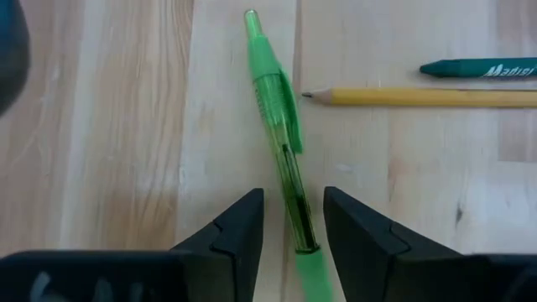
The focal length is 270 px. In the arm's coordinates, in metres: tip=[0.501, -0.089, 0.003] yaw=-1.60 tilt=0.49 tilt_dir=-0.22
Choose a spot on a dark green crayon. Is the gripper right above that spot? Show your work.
Dark green crayon: at (479, 67)
Where the gripper would land: (295, 201)
Error right in the image: about 0.080 m
Error up in the image: about 0.055 m
Image right, in the arm's axes = (cos(yaw), sin(yaw)) = (cos(-1.60), sin(-1.60)) = (-0.029, -1.000)
Image up, in the arm's axes = (-sin(yaw), cos(yaw)) = (1.000, -0.029)
Move = error right * image right + error up * image up = 0.080 * (-0.029, -1.000) + 0.055 * (1.000, -0.029) = (0.053, -0.082) m
New position = tip + move = (0.501, -0.089) + (0.053, -0.082) = (0.554, -0.171) m
Length of the move = sqrt(0.053^2 + (-0.082)^2) = 0.098 m
Lined up (within 0.02 m)? 0.098 >= 0.02, so no
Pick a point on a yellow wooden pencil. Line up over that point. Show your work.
Yellow wooden pencil: at (419, 98)
Where the gripper would land: (295, 201)
Error right in the image: about 0.055 m
Error up in the image: about 0.043 m
Image right, in the arm's axes = (cos(yaw), sin(yaw)) = (cos(-1.60), sin(-1.60)) = (-0.029, -1.000)
Image up, in the arm's axes = (-sin(yaw), cos(yaw)) = (1.000, -0.029)
Move = error right * image right + error up * image up = 0.055 * (-0.029, -1.000) + 0.043 * (1.000, -0.029) = (0.041, -0.056) m
New position = tip + move = (0.501, -0.089) + (0.041, -0.056) = (0.542, -0.145) m
Length of the move = sqrt(0.041^2 + (-0.056)^2) = 0.069 m
Lined up already (within 0.02 m)? 0.069 >= 0.02, so no
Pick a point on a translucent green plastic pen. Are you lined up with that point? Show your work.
Translucent green plastic pen: at (281, 135)
Where the gripper would land: (295, 201)
Error right in the image: about -0.006 m
Error up in the image: about 0.025 m
Image right, in the arm's axes = (cos(yaw), sin(yaw)) = (cos(-1.60), sin(-1.60)) = (-0.029, -1.000)
Image up, in the arm's axes = (-sin(yaw), cos(yaw)) = (1.000, -0.029)
Move = error right * image right + error up * image up = -0.006 * (-0.029, -1.000) + 0.025 * (1.000, -0.029) = (0.025, 0.005) m
New position = tip + move = (0.501, -0.089) + (0.025, 0.005) = (0.526, -0.084) m
Length of the move = sqrt(0.025^2 + 0.005^2) = 0.025 m
Lined up (within 0.02 m)? 0.025 >= 0.02, so no
